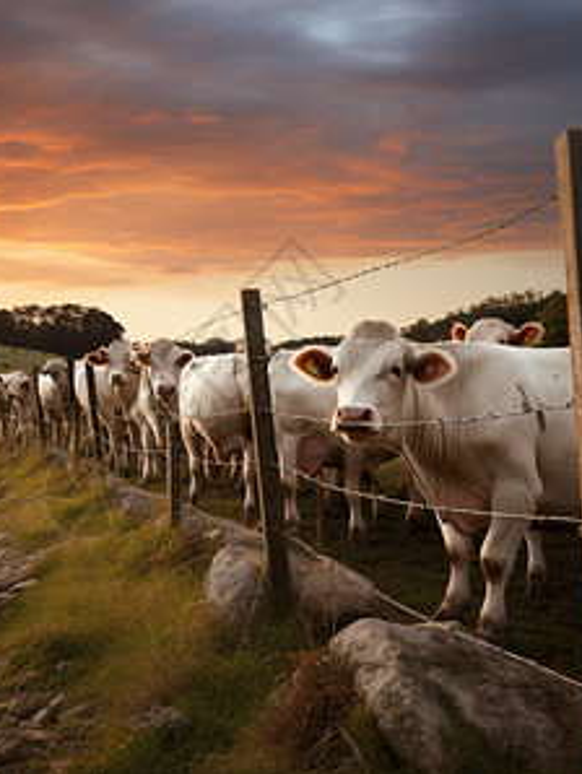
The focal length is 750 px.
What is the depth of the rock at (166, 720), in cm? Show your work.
Edges: (134, 719), (190, 719)
True span: about 32.4 cm
Span in pixels = 190 - 134 = 56 px
Depth = focal length * true span / span in pixels = 750 * 32.4 / 56 = 433.9 cm
